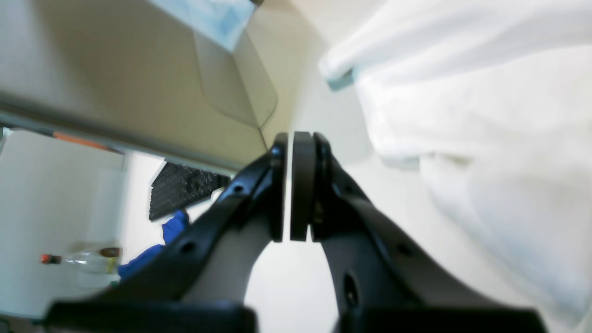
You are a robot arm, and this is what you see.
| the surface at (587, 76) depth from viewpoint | 155 mm |
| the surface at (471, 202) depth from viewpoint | 188 mm |
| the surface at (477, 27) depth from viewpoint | 213 mm |
